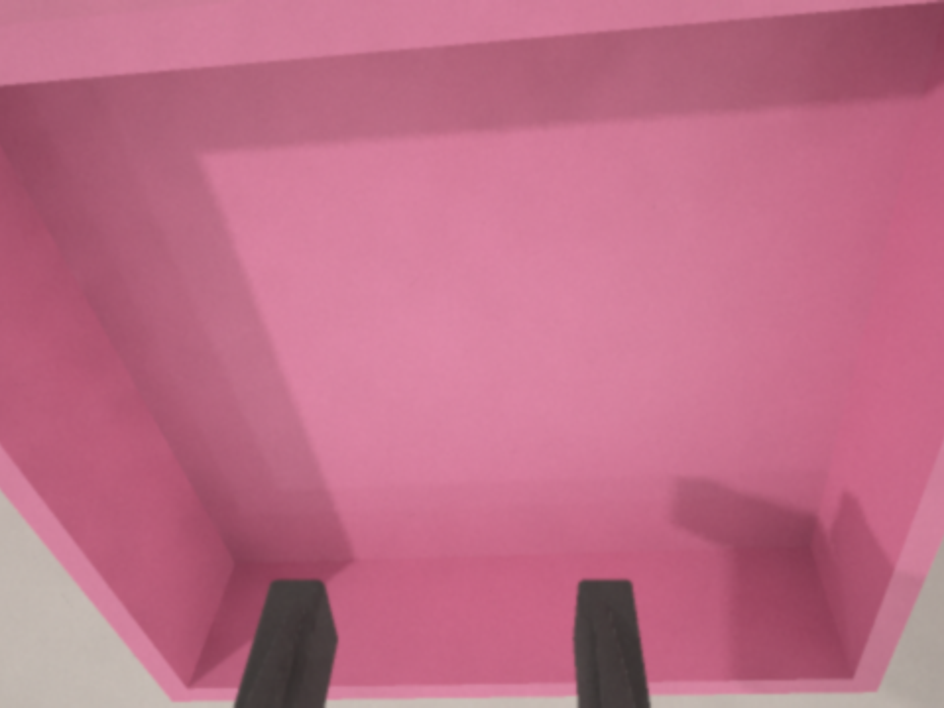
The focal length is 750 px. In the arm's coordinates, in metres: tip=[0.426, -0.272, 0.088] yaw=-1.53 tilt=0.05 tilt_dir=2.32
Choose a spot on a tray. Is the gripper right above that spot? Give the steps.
Tray: pixel (490, 309)
Going straight down, the gripper lands at: (481, 357)
Gap right in the picture ≈ 0.003 m
Gap up in the picture ≈ 0.016 m
Picture right, in the arm's axes = (cos(yaw), sin(yaw)) = (cos(-1.53), sin(-1.53)) = (0.041, -0.999)
Picture up, in the arm's axes = (-sin(yaw), cos(yaw)) = (0.999, 0.041)
Move = gap right × picture right + gap up × picture up = 0.003 × (0.041, -0.999) + 0.016 × (0.999, 0.041) = (0.016, -0.002) m
Target = tip + move = (0.426, -0.272) + (0.016, -0.002) = (0.442, -0.274) m
Distance to move = √(0.016² + (-0.002)²) = 0.016 m
Lined up (within 0.02 m)? 0.016 < 0.02, so yes
